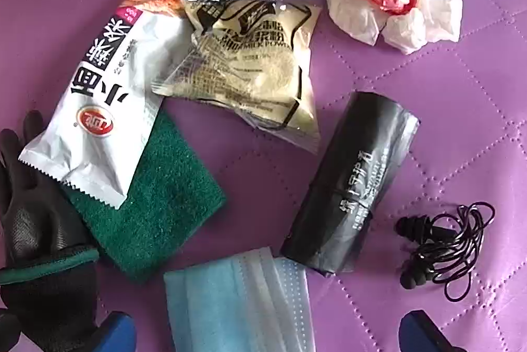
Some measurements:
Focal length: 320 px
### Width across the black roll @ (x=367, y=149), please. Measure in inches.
1.1

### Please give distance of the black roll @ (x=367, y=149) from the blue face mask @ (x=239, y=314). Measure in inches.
3.2

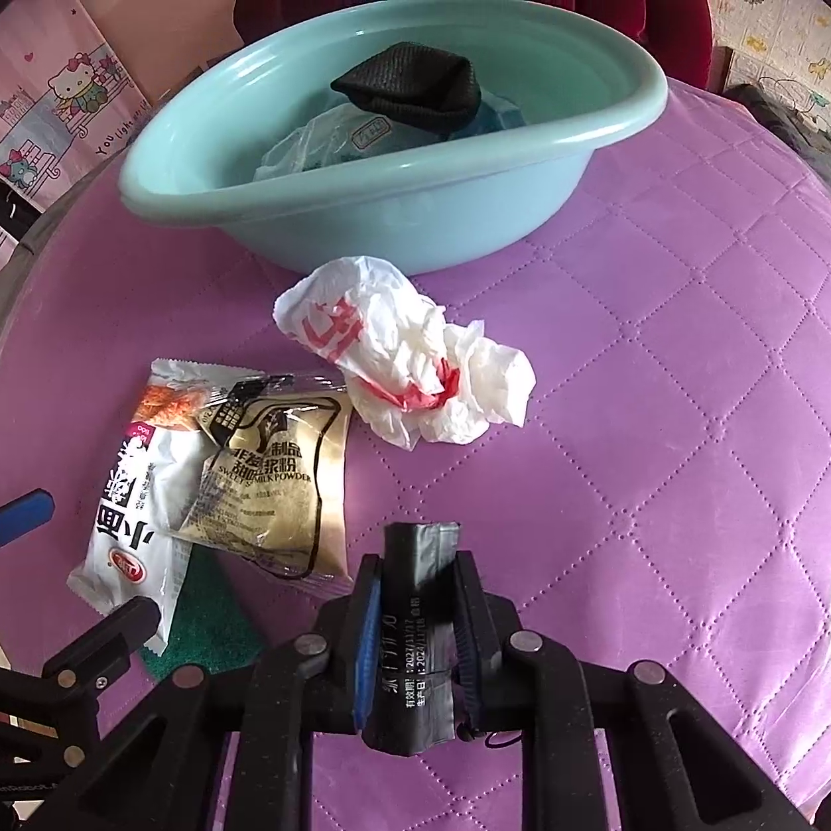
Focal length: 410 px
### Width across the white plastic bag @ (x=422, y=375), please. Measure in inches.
1.9

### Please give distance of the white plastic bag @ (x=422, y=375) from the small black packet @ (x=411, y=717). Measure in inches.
4.2

